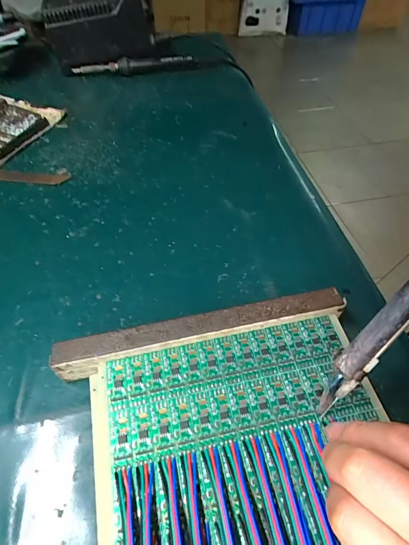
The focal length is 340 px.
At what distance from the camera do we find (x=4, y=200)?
35.1 cm

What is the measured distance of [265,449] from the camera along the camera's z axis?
190mm

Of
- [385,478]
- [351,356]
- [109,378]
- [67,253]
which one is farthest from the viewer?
[67,253]

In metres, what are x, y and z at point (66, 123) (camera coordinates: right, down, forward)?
(-0.182, -0.195, 0.445)

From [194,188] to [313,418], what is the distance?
250 millimetres

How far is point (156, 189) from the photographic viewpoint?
362 millimetres

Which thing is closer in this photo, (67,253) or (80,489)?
(80,489)

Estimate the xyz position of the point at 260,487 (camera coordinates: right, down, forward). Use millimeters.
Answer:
(29, 113, 179)

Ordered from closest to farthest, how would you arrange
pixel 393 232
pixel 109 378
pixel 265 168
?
pixel 109 378, pixel 265 168, pixel 393 232

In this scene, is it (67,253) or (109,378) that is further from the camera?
(67,253)

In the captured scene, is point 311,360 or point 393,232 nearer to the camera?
point 311,360

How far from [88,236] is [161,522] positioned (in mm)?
235

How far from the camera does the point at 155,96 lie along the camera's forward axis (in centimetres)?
48.4

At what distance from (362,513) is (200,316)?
13.4 cm

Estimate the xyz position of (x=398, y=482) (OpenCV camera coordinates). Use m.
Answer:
(0.070, 0.076, 0.123)

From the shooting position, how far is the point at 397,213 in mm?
1673

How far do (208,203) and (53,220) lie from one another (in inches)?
6.04

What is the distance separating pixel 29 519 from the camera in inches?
7.31

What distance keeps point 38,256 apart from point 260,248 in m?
0.202

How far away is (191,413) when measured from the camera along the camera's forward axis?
0.202 metres

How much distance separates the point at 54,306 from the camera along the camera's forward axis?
0.273 meters

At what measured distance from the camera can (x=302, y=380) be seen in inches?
8.36

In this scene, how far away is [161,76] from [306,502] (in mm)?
567
